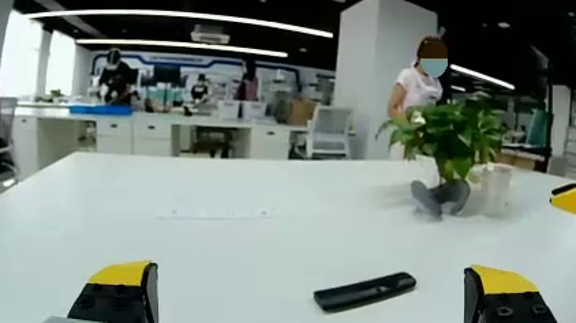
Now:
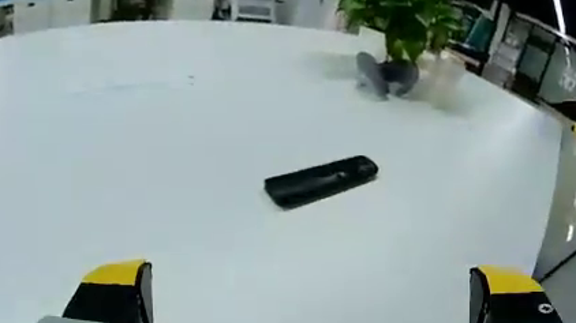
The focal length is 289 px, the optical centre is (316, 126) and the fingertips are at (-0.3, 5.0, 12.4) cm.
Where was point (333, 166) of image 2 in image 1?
[376, 281]
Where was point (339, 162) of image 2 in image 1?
[381, 278]
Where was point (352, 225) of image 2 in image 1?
out of view
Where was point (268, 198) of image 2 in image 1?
[315, 305]
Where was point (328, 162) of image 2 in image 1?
[371, 279]
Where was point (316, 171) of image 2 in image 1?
[360, 286]
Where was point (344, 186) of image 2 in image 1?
[384, 296]
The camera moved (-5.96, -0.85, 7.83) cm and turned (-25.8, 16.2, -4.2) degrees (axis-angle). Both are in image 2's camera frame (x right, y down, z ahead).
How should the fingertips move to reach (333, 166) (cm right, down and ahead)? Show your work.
Same point in image 1: (376, 281)
Lens distortion: too large to triangulate
Estimated depth ≈ 34.3 cm
Right of the camera ≈ 2.1 cm
Down from the camera ≈ 4.9 cm
From the fingertips = (right, down, depth) − fingertips = (2.1, 4.9, 34.3) − (-0.3, 5.0, 12.4) = (2.4, -0.1, 21.9) cm
Would closing now pinch that exact spot? no
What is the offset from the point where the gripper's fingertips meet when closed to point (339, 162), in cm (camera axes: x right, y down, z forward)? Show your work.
Same point in image 1: (381, 278)
Lens distortion: too large to triangulate
Estimated depth ≈ 35.2 cm
Right of the camera = (x − centre x) × depth ÷ focal length = (339 − 316) × 35.2 ÷ 289 = 2.8 cm
Down from the camera = (y − centre y) × depth ÷ focal length = (162 − 126) × 35.2 ÷ 289 = 4.4 cm
From the fingertips = (right, down, depth) − fingertips = (2.8, 4.4, 35.2) − (-0.3, 5.0, 12.4) = (3.1, -0.6, 22.8) cm
Would closing now pinch that exact spot? no
